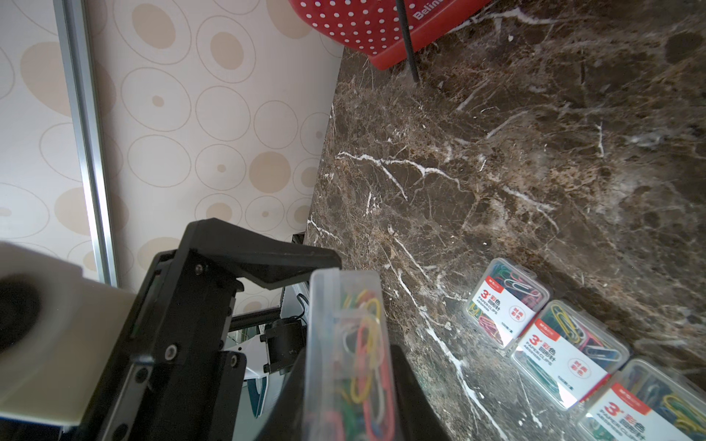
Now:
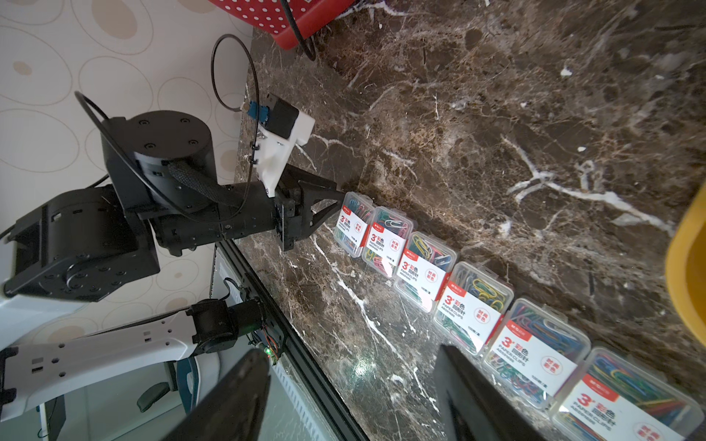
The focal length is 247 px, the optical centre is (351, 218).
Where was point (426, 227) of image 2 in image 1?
[571, 296]
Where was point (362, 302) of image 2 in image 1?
[459, 363]
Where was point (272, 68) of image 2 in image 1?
[361, 89]
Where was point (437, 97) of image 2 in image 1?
[602, 127]
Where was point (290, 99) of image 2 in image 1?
[380, 121]
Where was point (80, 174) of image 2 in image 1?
[190, 188]
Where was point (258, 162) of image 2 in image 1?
moved
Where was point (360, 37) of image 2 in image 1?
[479, 53]
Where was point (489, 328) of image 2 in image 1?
out of view
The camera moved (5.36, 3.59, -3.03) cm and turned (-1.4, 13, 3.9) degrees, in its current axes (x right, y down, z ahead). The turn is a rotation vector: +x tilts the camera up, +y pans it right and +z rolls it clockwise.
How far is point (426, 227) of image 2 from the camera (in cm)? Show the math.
Match in image 1: (571, 296)
Lens distortion: small
With the camera's turn undone = (571, 296) rotated by (1.4, -13, -3.9) degrees = (489, 267)
Shift in x = 489 − 426 = 63 px
Pixels from centre = 489 − 351 = 138 px
Depth = (focal length × move right − pixels from centre × move ahead) / shift = (247 × 5.36 − 138 × (-3.03)) / 63 = (1323.92 − (-418.14)) / 63 = 1742.06 / 63 = 27.7 cm
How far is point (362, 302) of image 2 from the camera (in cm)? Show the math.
Match in image 1: (459, 363)
Lens distortion: small, but non-square pixels can throw off triangulation
Depth ≈ 35.3 cm
